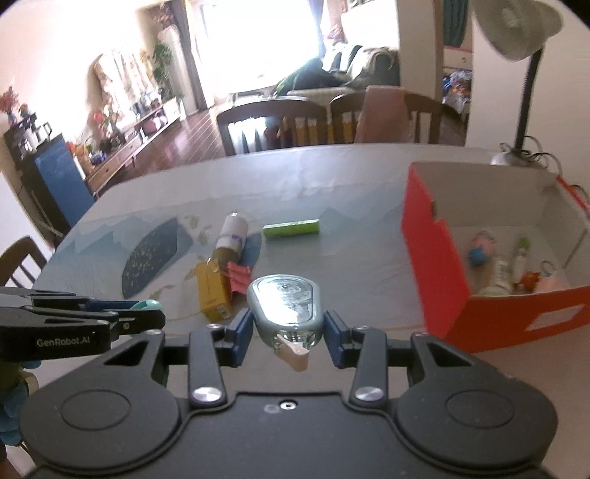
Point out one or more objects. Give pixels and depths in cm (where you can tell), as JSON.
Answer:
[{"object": "correction tape dispenser", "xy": [285, 305], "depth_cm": 13.1}, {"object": "pencil sharpener", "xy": [147, 304]}, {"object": "red cardboard box", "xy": [431, 250], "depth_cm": 24.2}, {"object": "table", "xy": [331, 177], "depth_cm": 48.6}, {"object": "yellow box", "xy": [214, 294], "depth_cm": 29.0}]

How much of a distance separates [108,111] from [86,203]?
1.316 meters

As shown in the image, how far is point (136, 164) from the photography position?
2766mm

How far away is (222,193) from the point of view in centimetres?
50.2

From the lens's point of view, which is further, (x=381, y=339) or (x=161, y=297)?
(x=161, y=297)

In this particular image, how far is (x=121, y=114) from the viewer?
2564 mm

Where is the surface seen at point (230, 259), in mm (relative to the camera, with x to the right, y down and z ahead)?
(-77, 9, 347)

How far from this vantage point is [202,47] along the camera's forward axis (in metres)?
3.445

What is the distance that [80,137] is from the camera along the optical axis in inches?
81.75

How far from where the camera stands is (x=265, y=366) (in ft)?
0.839

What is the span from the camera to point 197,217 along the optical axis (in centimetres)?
45.8

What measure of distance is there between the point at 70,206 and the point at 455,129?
3.837 m

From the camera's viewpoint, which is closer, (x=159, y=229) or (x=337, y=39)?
(x=159, y=229)

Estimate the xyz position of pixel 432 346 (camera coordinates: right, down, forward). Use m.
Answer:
(0.046, 0.031, 0.077)

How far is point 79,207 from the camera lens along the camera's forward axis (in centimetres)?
183.0

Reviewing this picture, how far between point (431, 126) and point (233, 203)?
848 millimetres

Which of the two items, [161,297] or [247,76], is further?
[247,76]

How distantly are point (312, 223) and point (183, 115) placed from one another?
14.649 feet
